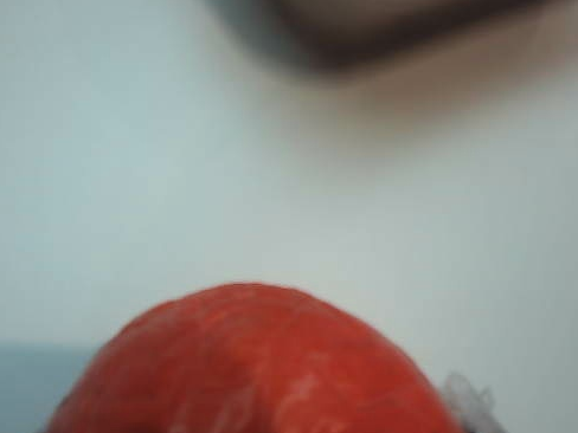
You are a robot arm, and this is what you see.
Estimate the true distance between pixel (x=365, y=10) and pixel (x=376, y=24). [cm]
1.8 cm.
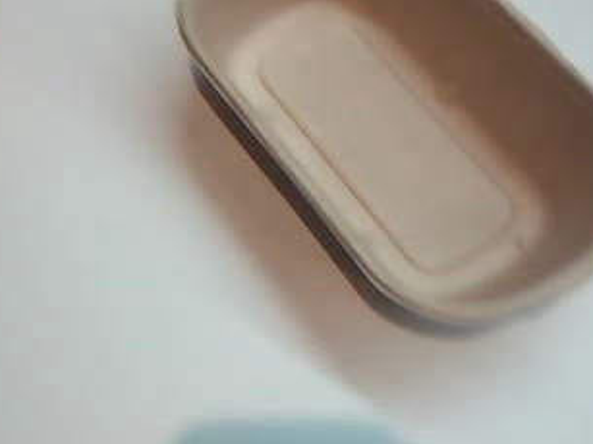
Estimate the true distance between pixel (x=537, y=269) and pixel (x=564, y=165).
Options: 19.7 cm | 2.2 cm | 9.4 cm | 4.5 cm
4.5 cm
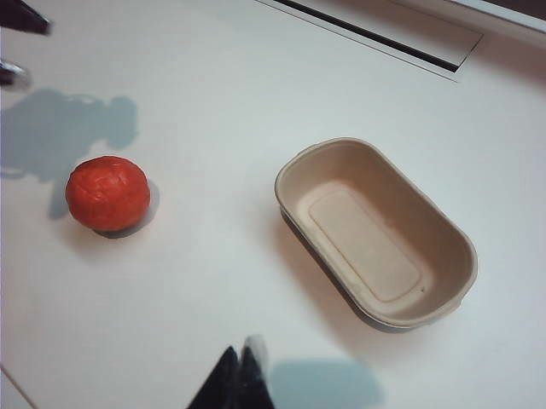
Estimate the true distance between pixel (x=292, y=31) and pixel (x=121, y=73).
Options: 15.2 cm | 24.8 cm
24.8 cm
